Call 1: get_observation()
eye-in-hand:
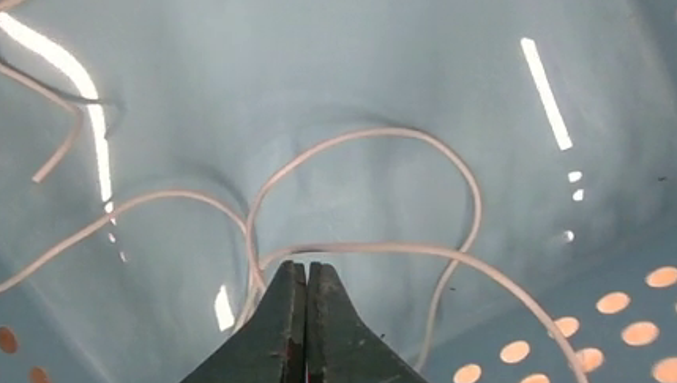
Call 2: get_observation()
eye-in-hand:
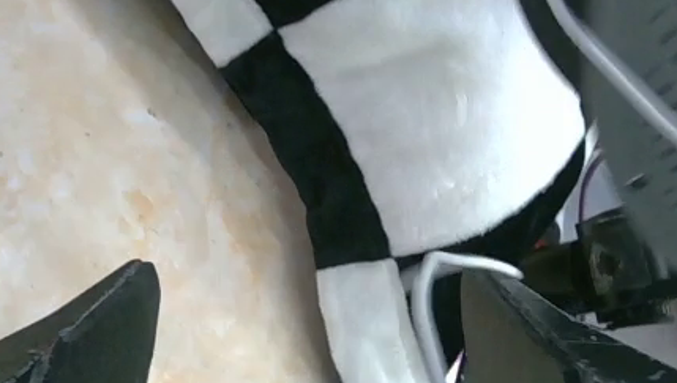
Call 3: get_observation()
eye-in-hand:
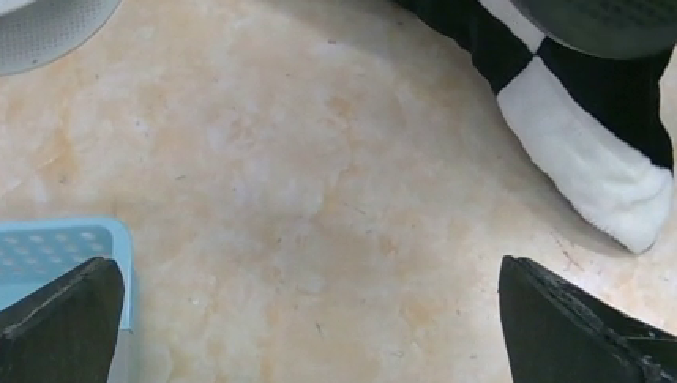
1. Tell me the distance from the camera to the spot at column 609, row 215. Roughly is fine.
44 cm
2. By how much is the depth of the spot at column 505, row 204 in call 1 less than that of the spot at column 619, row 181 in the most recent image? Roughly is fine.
23 cm
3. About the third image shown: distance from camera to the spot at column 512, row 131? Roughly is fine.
49 cm
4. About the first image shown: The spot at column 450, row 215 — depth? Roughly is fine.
20 cm
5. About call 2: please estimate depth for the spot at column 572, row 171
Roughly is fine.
41 cm
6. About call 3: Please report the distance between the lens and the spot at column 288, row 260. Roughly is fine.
45 cm
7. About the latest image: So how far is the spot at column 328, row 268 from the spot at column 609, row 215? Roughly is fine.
18 cm
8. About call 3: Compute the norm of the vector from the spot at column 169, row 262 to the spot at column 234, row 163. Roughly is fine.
8 cm
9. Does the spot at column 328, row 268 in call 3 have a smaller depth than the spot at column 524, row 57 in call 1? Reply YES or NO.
NO
